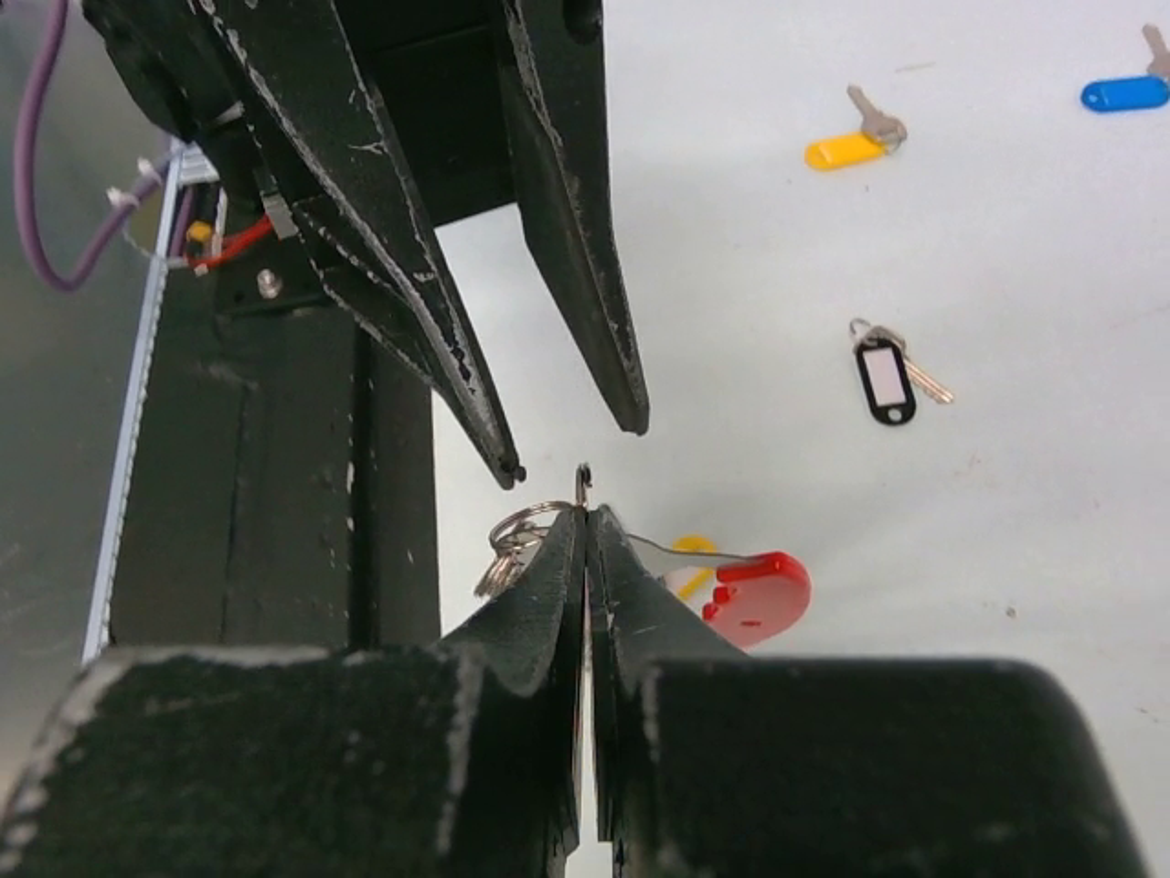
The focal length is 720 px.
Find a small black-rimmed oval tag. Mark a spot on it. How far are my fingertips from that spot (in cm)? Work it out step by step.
Where the fingertips would meet: at (587, 524), depth ≈ 14.9 cm
Small black-rimmed oval tag: at (887, 385), depth ≈ 34.9 cm
Ahead = object depth - fingertip depth = 34.9 - 14.9 = 20.0 cm
Right of the fingertips ≈ 14.5 cm
Down from the fingertips ≈ -4.5 cm
Distance = √(ahead² + right² + down²) = √(20.0² + 14.5² + (-4.5)²) = 25.1 cm
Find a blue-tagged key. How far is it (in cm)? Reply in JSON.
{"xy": [1139, 92], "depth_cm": 40.9}
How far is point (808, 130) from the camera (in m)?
0.426
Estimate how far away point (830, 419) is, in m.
0.347
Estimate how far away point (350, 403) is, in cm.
37.5
